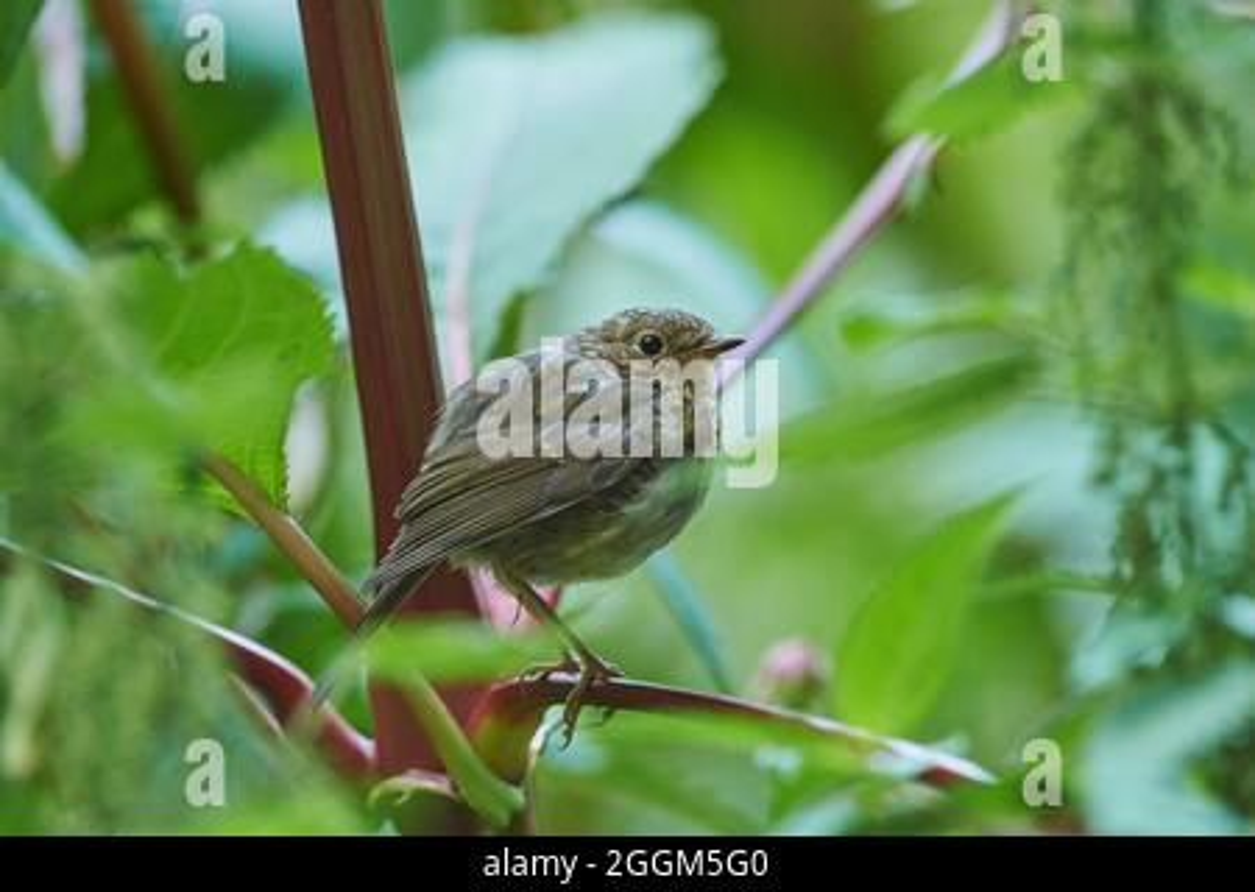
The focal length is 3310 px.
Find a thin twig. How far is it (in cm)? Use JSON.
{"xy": [651, 695], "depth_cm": 80.6}
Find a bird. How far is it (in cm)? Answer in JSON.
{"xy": [559, 483], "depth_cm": 82.7}
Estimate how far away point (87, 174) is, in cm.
119.1
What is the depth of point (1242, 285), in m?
1.126
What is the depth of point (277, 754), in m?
0.824
